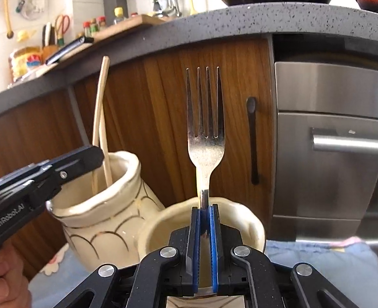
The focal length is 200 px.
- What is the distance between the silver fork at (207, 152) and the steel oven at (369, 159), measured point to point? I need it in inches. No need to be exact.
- around 12 in
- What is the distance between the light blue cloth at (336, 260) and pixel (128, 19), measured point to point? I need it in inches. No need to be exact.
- around 17 in
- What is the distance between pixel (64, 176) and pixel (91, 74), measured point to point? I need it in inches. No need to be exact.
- around 14 in
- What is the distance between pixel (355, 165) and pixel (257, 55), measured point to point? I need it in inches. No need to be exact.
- around 10 in
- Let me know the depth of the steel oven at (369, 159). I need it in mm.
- around 234 mm
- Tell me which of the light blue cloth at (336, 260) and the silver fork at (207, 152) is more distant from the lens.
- the light blue cloth
